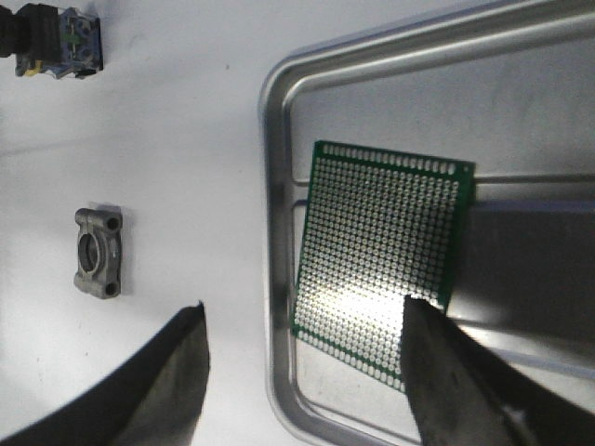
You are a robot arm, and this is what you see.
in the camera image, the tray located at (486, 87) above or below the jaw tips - above
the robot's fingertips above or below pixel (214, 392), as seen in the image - above
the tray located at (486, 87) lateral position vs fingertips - right 5.2 centimetres
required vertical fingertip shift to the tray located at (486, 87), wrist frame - up 5.8 centimetres
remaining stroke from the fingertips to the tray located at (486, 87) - 4.0 centimetres
